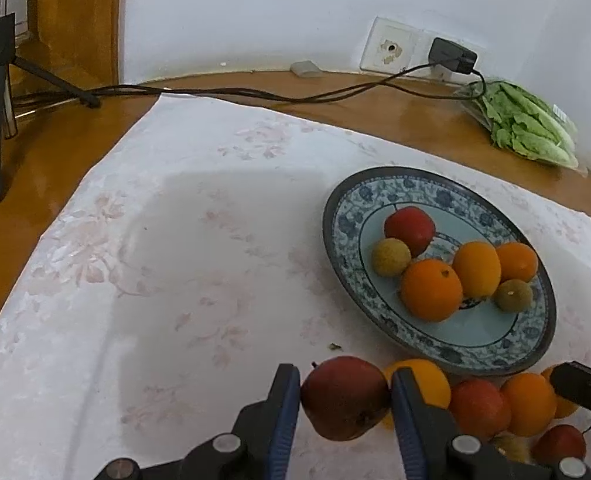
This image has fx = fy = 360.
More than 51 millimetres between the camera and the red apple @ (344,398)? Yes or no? yes
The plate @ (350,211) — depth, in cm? Along the camera's viewing axis, the plate @ (350,211) is 23.3 centimetres out.
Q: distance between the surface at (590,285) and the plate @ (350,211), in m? The 3D distance between the surface at (590,285) and the plate @ (350,211) comes to 0.248 metres.
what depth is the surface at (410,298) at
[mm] The z-distance from the camera to the surface at (410,298) is 182 millimetres.
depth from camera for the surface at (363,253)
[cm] The z-distance from the camera to the surface at (363,253) is 21.4 centimetres.
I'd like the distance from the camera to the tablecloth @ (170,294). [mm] The camera sees the tablecloth @ (170,294) at a depth of 178 millimetres.
